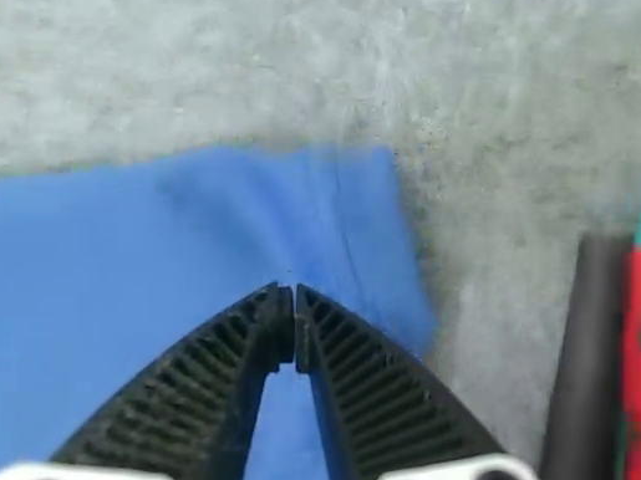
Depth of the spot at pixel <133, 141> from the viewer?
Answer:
0.175 m
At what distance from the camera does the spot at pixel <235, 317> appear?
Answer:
0.119 m
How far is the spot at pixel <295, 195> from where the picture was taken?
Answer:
0.168 m
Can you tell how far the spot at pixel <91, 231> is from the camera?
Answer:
0.180 m
